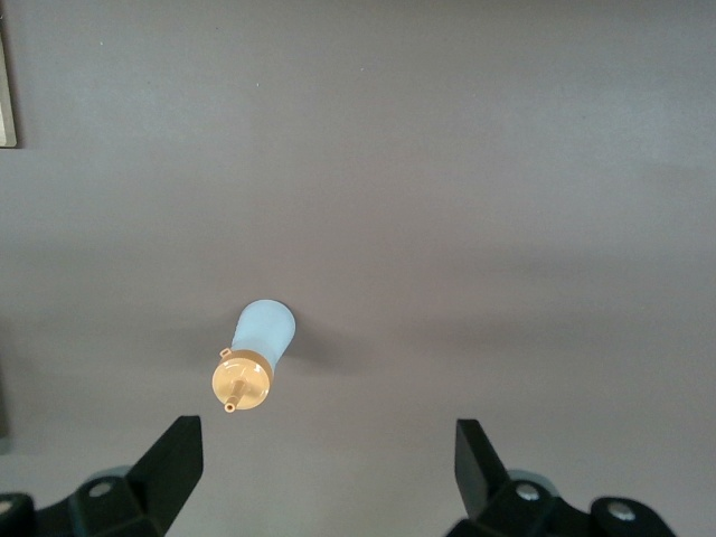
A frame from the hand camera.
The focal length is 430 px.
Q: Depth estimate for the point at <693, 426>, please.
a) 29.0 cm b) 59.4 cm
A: b
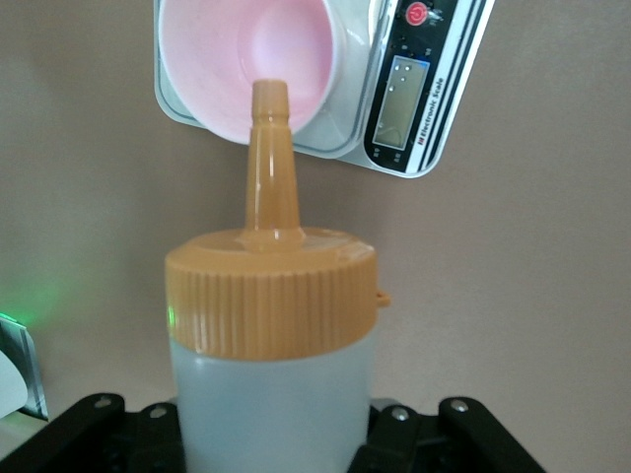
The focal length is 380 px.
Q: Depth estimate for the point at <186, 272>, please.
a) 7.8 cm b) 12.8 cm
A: a
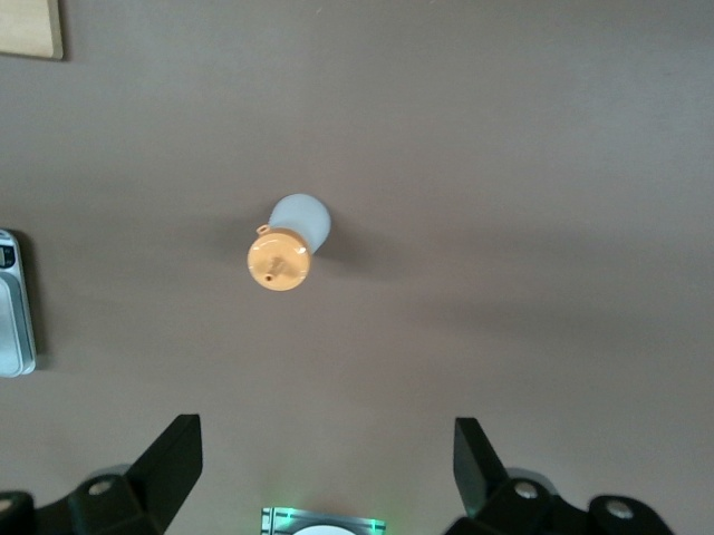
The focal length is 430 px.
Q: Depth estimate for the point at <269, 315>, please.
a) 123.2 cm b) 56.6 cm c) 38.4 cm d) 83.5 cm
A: b
